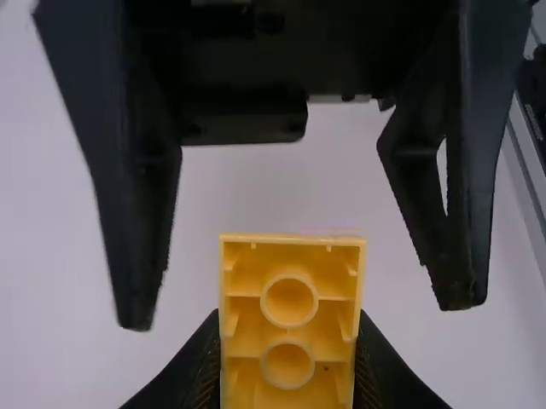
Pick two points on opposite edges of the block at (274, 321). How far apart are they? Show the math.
Actual size ≈ 3.4 cm
Opposite edges: (219, 321), (358, 321)
Size in pixels = 358 − 219 = 139 px
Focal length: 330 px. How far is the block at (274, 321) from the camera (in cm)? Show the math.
Distance = focal length × actual size / size in pixels = 330 × 3.4 / 139 = 8.1 cm
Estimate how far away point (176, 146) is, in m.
0.121
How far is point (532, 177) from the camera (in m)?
0.354
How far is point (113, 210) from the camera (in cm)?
7.3
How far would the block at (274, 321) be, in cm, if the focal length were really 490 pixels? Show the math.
Distance = focal length × actual size / size in pixels = 490 × 3.4 / 139 = 12.0 cm
